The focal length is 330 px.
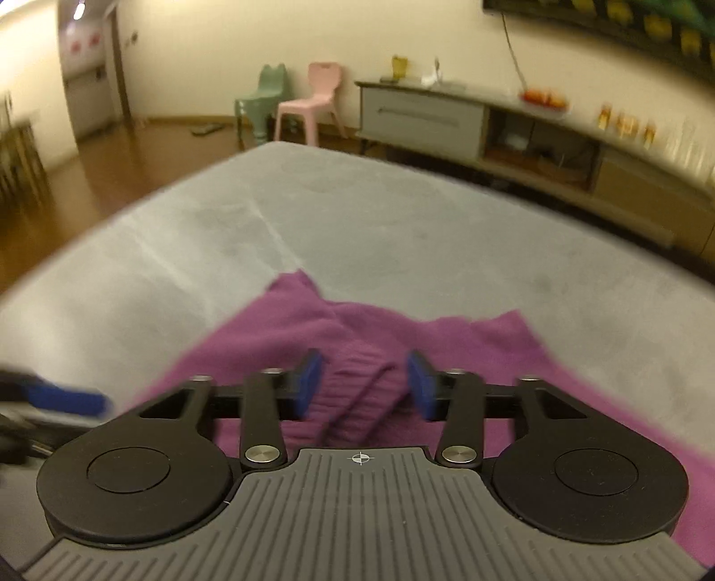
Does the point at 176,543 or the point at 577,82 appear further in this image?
the point at 577,82

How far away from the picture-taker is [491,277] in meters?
0.302

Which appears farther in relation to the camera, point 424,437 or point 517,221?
point 517,221

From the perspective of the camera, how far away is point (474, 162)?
54.94 inches

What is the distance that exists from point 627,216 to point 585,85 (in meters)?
0.670

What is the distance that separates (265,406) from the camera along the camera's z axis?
0.252 ft

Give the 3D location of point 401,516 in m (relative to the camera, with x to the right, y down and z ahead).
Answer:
(0.006, 0.036, 0.045)

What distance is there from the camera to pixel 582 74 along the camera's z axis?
106.4cm

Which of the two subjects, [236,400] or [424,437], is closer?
[236,400]

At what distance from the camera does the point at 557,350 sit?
23.7 cm

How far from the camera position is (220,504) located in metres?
0.046

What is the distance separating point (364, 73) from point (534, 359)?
2.080m

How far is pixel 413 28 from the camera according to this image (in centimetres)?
139.4

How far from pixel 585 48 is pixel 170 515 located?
1.817 meters

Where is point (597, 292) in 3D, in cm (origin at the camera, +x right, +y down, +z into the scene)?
(24.0, -0.1, 28.9)

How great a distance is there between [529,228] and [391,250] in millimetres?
186

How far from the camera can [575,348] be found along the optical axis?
238 mm

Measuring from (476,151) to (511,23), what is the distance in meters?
0.735

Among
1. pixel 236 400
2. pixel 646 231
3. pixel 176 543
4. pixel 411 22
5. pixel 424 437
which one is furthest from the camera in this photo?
pixel 411 22

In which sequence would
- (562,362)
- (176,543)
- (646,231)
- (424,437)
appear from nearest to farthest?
(176,543) < (424,437) < (562,362) < (646,231)

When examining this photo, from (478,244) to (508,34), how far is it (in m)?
1.561

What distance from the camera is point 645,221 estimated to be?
979 millimetres

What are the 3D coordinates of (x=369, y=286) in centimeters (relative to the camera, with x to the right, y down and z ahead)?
(0.2, -0.6, 28.7)
